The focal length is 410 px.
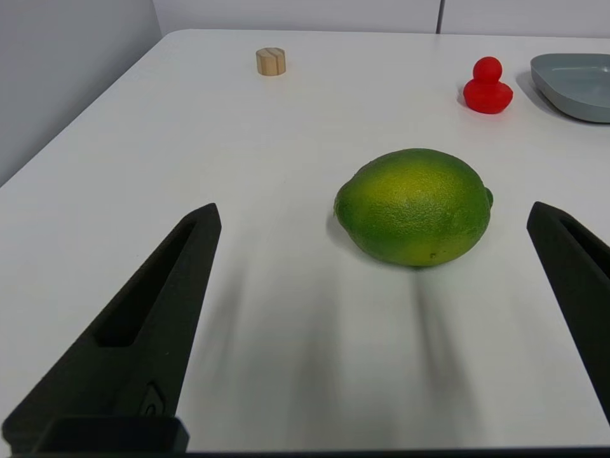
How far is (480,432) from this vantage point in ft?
0.544

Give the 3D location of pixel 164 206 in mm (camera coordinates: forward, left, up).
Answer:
(299, 97, 16)

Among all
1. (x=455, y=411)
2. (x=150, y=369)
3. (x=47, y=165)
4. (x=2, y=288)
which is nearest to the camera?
(x=150, y=369)

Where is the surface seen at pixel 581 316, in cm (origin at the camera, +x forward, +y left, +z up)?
(8.8, -6.4, -2.0)

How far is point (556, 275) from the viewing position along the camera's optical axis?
0.330 ft

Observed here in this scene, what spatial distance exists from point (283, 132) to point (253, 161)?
52 millimetres

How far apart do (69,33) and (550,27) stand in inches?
23.11

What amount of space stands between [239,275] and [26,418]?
7.05 inches

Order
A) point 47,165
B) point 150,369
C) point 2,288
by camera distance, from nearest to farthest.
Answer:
point 150,369 < point 2,288 < point 47,165

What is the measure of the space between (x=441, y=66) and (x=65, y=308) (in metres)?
0.444

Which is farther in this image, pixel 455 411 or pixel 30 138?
pixel 30 138

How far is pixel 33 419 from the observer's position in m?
0.065

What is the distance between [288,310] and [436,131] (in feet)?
0.750

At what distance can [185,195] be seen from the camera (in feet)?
1.008

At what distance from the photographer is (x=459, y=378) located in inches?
7.28

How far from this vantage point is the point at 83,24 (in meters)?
0.442

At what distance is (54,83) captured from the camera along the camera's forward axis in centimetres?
40.0

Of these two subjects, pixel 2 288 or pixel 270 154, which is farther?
pixel 270 154

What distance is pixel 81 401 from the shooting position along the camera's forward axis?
0.219 ft

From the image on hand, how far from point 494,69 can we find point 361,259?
0.829ft

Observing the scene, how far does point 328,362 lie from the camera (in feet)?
0.647

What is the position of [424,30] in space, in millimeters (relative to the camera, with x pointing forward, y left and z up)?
(567, -170, 282)

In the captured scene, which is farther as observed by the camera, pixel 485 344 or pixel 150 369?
pixel 485 344
